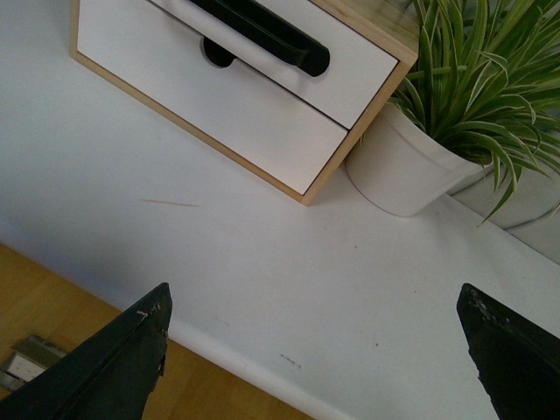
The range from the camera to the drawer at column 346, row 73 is 13 in.
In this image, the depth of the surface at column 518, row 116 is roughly 16 in.
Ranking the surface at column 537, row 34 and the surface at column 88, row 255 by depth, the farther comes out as the surface at column 537, row 34.
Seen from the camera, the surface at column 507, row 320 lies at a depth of 3 in.
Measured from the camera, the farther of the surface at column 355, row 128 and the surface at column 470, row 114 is the surface at column 470, row 114.
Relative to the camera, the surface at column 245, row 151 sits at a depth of 17 in.
